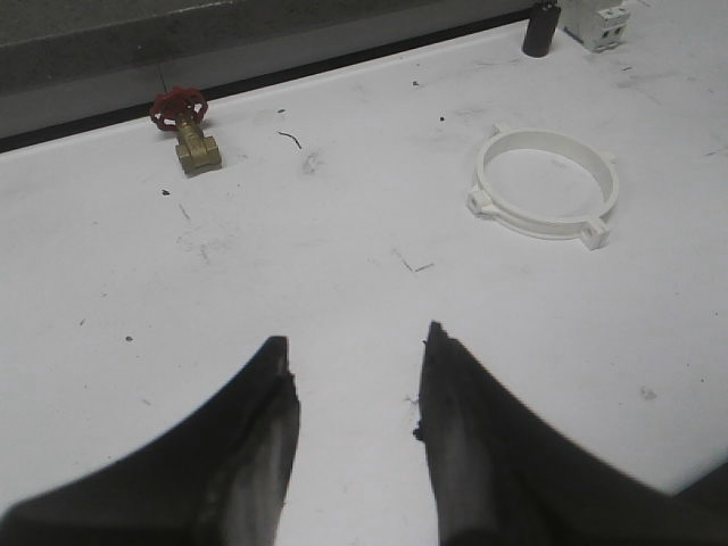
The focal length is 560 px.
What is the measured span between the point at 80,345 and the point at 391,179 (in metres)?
0.278

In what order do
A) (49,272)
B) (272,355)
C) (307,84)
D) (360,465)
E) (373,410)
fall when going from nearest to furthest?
(272,355) → (360,465) → (373,410) → (49,272) → (307,84)

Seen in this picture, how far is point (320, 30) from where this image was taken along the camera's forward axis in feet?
1.878

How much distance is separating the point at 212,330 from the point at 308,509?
0.139 metres

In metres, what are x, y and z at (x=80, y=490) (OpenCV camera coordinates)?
(-0.033, 0.028, 0.064)

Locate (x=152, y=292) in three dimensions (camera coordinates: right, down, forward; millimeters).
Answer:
(-156, 33, 413)

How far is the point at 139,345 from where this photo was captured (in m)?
0.384

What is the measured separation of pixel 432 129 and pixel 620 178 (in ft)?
0.579

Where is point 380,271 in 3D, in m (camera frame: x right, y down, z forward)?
(0.012, 0.018, 0.431)

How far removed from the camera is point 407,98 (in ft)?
1.891

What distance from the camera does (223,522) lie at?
0.068 meters

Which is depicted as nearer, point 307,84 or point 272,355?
point 272,355

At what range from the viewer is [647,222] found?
469 millimetres

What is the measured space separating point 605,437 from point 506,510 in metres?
0.317

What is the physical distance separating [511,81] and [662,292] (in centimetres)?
28.5

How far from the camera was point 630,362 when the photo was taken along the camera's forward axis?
1.256 feet

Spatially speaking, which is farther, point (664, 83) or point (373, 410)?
point (664, 83)

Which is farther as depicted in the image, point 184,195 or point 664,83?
point 664,83

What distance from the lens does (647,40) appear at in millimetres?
659

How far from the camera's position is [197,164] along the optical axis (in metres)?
0.488

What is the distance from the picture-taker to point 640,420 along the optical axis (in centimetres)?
35.6

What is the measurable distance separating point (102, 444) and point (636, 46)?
664mm

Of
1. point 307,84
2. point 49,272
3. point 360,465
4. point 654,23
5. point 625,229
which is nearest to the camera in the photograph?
point 360,465
